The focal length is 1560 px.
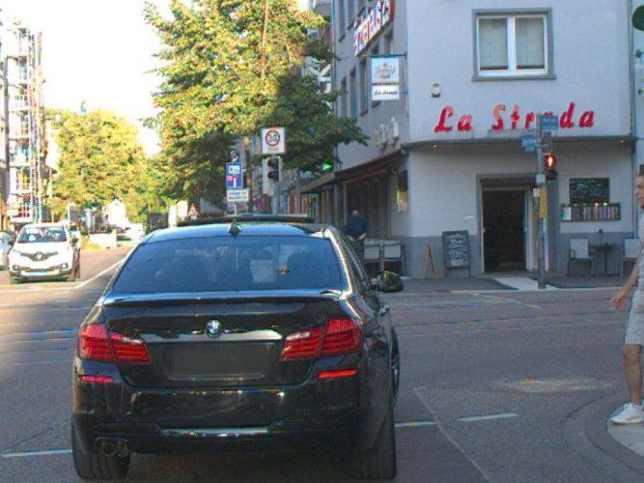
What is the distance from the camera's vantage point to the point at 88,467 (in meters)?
8.73

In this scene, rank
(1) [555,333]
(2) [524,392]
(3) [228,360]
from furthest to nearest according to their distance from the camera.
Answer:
(1) [555,333], (2) [524,392], (3) [228,360]

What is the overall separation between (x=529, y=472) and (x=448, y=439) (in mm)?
1423

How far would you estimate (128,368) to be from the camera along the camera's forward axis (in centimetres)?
801

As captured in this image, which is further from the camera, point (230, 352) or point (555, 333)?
point (555, 333)

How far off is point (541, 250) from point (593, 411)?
98.0 feet

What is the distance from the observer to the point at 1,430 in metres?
11.2

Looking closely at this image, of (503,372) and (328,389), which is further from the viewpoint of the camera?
(503,372)

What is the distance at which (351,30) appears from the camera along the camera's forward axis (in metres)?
53.1

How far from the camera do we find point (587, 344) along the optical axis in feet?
56.6

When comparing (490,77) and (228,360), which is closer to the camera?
(228,360)

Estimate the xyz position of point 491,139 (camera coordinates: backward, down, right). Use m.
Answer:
(-37.67, -2.33, 4.07)

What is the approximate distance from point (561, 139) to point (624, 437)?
1157 inches

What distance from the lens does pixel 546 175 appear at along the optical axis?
3445 cm

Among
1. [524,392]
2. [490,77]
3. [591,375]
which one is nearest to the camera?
[524,392]

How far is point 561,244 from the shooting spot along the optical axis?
3948 cm

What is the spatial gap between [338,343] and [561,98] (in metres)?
32.1

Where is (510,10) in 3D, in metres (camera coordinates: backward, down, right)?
(-39.38, -5.54, 4.70)

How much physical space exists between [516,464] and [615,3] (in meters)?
31.4

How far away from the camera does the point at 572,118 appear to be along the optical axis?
37934 millimetres

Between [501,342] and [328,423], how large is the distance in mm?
9852

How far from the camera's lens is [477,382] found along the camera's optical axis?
45.5 ft

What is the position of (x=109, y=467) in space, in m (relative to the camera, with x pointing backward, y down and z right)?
(-8.68, 1.20, -1.19)
